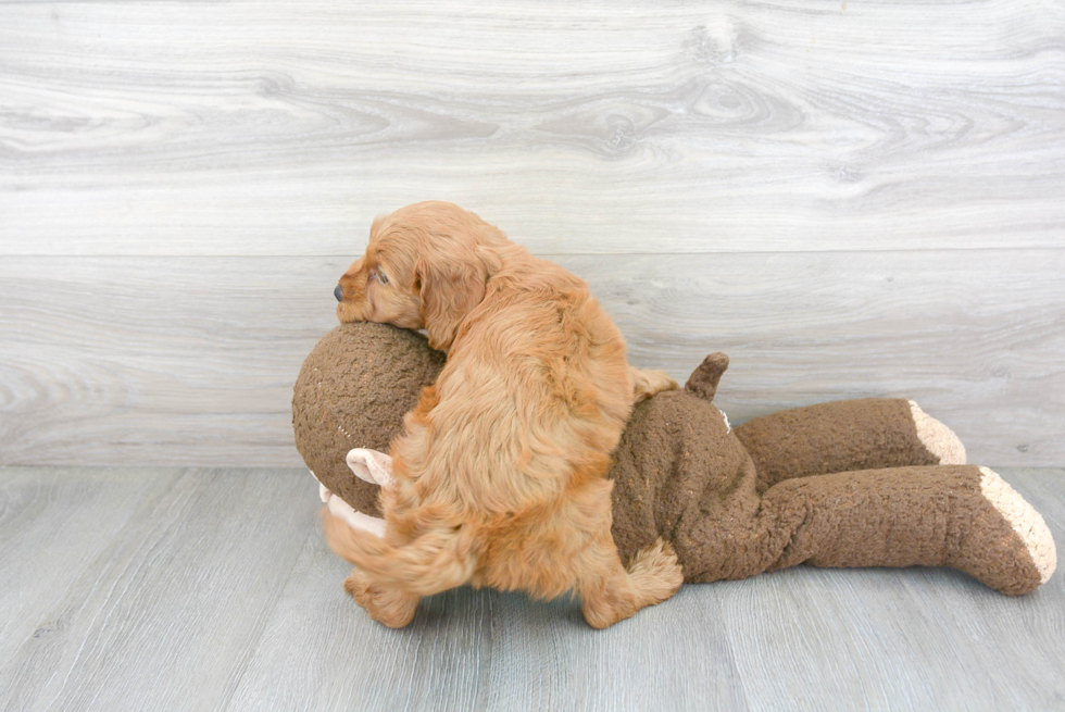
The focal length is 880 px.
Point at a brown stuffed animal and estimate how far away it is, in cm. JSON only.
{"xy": [711, 475], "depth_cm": 74.3}
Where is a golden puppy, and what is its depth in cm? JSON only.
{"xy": [498, 427], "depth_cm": 60.0}
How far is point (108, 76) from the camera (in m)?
0.835
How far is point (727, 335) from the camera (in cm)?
88.6
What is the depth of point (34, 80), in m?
0.840
